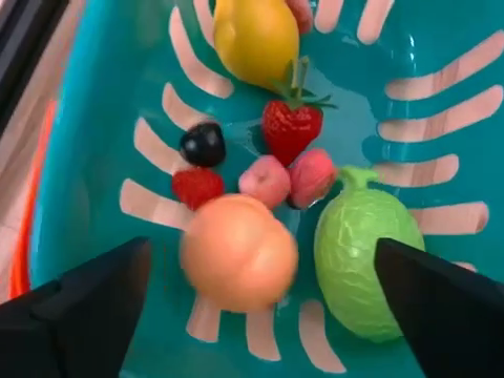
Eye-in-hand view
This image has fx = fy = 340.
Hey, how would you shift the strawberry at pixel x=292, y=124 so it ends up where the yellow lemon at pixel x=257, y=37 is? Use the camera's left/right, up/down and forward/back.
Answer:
left 17 mm, up 44 mm, forward 3 mm
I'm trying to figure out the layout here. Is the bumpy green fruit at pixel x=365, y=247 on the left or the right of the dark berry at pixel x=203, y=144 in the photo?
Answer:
right
